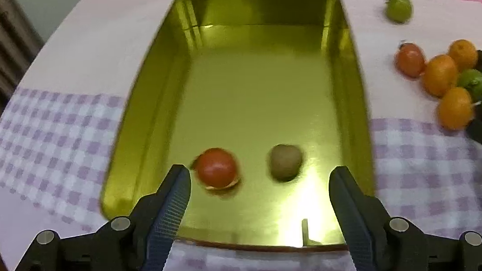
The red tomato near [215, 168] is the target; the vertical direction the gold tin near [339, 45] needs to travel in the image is down.
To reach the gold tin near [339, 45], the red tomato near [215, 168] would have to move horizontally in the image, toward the right.
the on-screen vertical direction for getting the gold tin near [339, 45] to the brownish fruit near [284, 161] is down
